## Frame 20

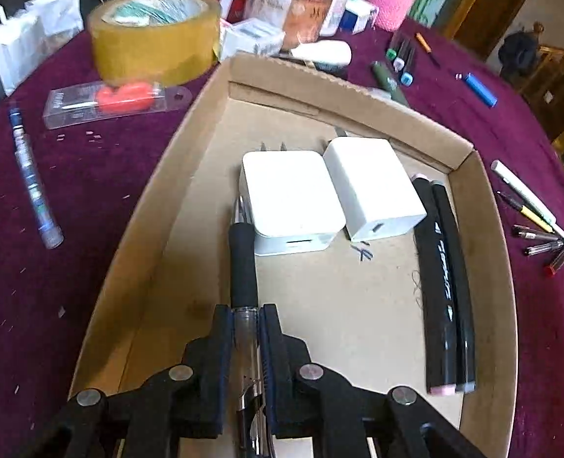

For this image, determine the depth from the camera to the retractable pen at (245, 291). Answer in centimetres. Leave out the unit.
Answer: 12.0
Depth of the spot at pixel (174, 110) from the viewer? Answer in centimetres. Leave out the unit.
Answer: 19.1
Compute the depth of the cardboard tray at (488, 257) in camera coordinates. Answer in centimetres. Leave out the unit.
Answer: 17.3
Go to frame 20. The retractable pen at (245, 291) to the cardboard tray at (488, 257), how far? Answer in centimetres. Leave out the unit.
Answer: 16.7
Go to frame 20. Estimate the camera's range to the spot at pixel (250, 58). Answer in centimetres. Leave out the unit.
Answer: 18.2
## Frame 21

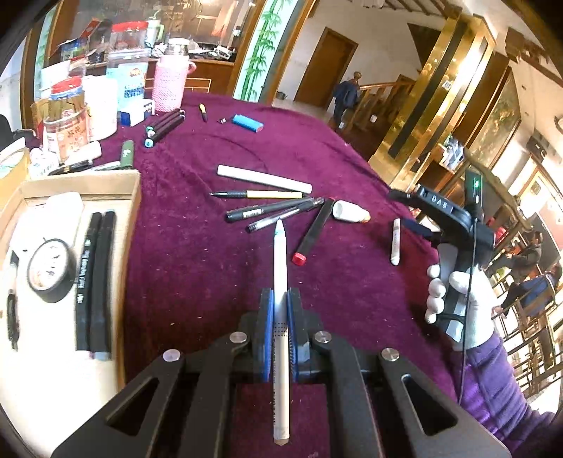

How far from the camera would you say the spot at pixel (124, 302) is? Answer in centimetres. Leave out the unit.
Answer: 14.1
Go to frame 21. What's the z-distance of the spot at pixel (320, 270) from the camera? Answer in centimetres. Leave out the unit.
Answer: 23.9
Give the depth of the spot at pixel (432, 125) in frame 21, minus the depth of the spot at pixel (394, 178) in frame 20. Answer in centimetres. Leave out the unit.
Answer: 131.3
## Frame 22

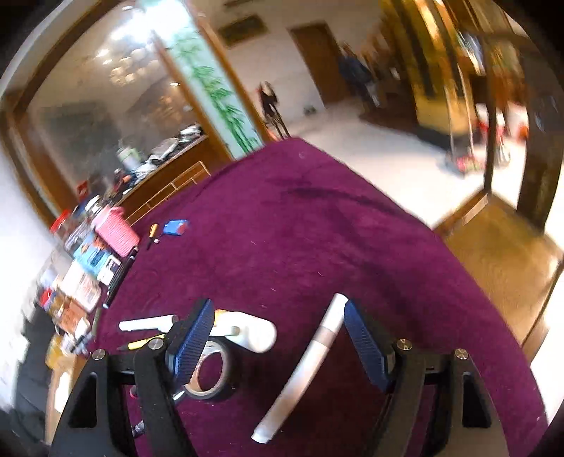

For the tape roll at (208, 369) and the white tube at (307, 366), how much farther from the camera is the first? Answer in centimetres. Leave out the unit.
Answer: 3.6
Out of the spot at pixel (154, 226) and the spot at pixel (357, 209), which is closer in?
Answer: spot at pixel (357, 209)
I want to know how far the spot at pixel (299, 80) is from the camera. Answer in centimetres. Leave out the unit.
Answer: 352.0
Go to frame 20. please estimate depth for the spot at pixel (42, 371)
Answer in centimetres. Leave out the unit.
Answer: 9.6
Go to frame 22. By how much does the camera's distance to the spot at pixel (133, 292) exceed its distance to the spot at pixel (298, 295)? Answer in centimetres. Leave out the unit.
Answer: 14.6
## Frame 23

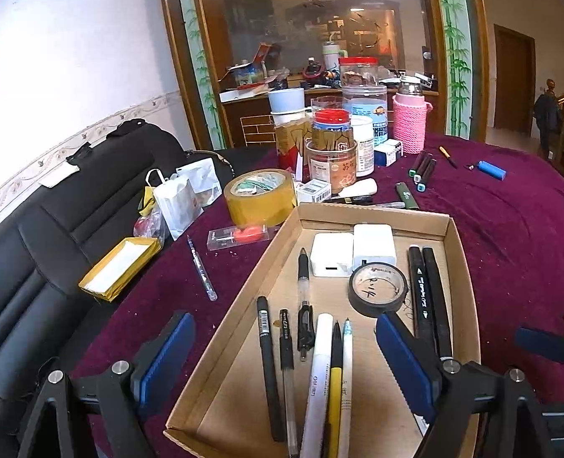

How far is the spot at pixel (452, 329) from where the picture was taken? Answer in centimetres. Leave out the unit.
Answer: 18.7
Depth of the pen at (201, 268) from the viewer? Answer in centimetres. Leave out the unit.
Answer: 31.4
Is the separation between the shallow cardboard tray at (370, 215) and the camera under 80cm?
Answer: Yes
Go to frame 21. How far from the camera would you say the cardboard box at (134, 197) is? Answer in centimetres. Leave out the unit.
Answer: 16.7
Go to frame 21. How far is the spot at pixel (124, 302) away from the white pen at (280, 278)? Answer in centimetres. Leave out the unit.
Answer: 13.5
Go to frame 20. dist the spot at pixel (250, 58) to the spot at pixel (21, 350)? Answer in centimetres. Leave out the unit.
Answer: 22.3
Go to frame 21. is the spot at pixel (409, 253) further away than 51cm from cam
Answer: No
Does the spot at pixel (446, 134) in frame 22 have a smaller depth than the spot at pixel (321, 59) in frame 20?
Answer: No
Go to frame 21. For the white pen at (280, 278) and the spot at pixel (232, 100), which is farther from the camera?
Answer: spot at pixel (232, 100)
